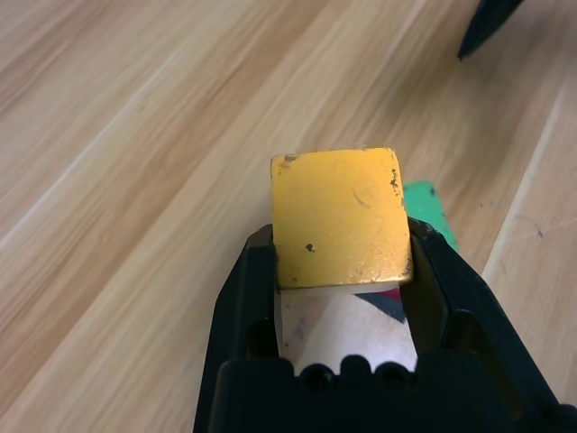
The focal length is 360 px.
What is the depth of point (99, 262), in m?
0.253
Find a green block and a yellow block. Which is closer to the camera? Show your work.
Green block: pixel (424, 207), depth ≈ 26.3 cm
Yellow block: pixel (339, 216), depth ≈ 10.3 cm
Comparison: 10.3 < 26.3
Answer: yellow block
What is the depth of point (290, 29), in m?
0.323
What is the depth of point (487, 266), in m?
0.247
